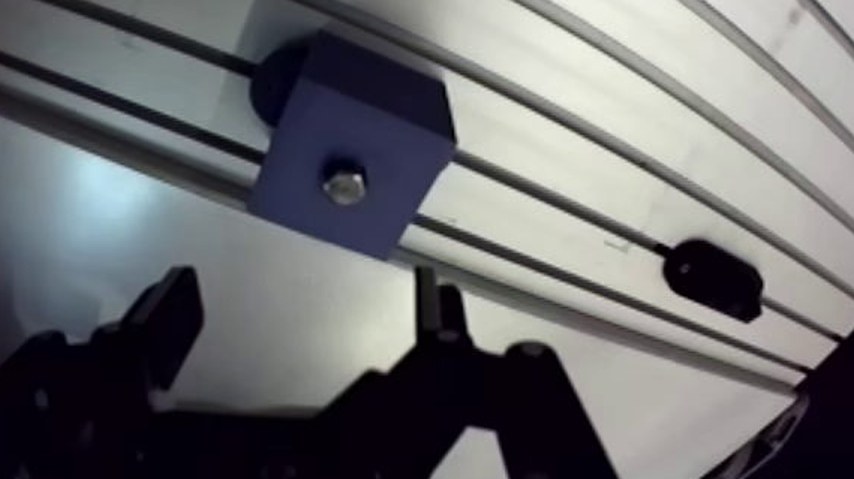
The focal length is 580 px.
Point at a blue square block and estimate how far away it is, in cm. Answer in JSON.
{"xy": [364, 119], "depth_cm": 24.1}
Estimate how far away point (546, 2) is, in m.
0.285
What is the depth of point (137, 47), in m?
0.285
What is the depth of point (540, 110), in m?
0.322
